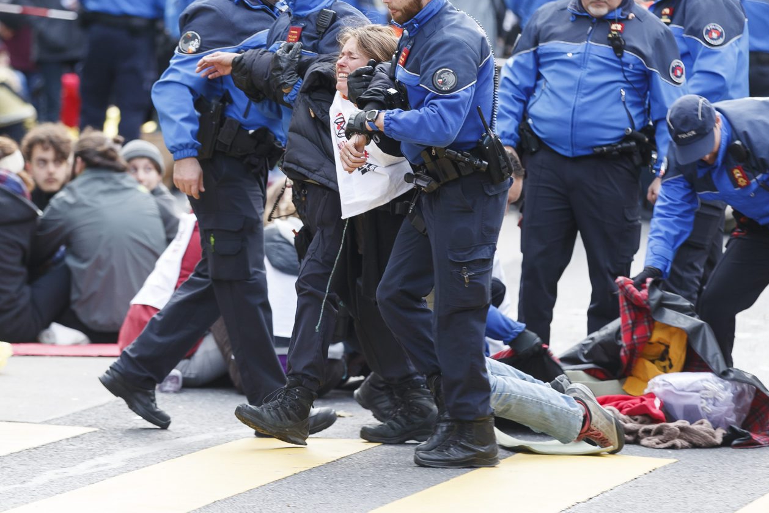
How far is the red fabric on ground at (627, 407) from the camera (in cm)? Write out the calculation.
Endpoints: (597, 397), (664, 414)
Real size ~ 32.5 cm
Apparent size = sqrt((664 - 597)**2 + (414 - 397)**2) = 69 px
Focal length ~ 2870 px
Distance = focal length * real size / apparent size = 2870 * 32.5 / 69 = 1351.8 cm
